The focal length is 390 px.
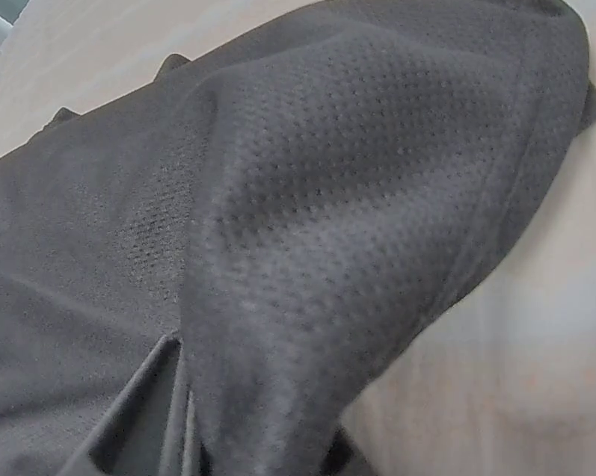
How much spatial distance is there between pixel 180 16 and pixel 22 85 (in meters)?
0.336

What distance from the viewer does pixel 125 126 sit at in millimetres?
121

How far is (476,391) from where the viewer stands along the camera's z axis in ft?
0.259

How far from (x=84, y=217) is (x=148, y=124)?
1.56 inches

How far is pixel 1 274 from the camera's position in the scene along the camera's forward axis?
0.136m

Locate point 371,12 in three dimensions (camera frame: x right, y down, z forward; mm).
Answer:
(23, -61, 98)

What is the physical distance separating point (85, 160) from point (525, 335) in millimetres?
141

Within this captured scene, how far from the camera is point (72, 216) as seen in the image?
0.122 meters

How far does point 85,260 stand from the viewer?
0.116 metres

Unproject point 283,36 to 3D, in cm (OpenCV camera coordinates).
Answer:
(-0.3, -6.0, 10.7)

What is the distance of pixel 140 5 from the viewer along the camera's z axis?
24.9 centimetres

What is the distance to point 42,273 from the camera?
0.124 meters

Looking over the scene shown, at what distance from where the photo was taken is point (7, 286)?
5.25 inches

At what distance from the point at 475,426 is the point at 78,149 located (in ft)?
0.495

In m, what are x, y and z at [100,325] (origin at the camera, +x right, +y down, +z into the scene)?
(-0.058, 0.029, 0.110)

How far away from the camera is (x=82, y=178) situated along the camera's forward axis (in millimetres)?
124

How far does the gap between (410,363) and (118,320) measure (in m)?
0.079
